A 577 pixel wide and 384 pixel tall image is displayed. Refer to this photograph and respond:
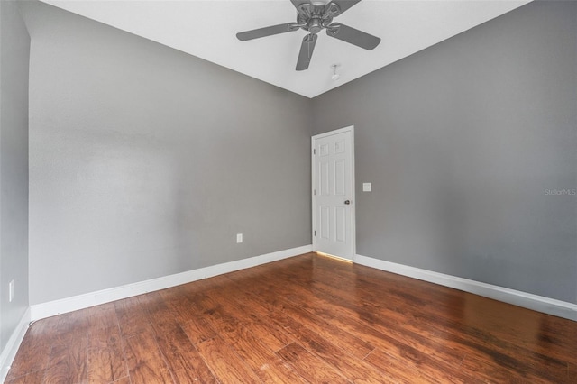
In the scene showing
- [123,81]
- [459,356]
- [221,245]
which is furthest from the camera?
[221,245]

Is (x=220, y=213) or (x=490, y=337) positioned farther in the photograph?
(x=220, y=213)

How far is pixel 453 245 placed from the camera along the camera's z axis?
2.47 meters

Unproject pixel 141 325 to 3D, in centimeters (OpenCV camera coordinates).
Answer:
(-117, 107, 181)

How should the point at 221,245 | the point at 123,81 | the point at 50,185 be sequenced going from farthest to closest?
the point at 221,245 > the point at 123,81 > the point at 50,185

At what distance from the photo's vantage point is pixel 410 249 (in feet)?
9.20

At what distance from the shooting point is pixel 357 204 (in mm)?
3352

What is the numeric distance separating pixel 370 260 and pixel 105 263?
311 centimetres

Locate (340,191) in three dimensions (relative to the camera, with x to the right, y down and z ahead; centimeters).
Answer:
(82, -1, 359)

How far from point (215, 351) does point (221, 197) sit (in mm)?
1812

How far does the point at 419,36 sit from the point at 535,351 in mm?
2908

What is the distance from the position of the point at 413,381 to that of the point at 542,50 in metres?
2.83

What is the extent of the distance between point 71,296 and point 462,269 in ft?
12.5

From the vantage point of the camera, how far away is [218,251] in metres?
2.93

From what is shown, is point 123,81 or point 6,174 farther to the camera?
point 123,81

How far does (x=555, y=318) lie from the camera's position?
1856mm

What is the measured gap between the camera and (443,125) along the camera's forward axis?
2.55 m

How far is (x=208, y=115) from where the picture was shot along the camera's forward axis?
9.48ft

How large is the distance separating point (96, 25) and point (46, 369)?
2834 millimetres

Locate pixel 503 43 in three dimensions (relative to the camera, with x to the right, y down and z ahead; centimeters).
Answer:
(205, -142, 216)

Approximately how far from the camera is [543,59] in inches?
77.6

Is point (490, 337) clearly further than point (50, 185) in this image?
No

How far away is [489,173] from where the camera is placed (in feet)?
7.36
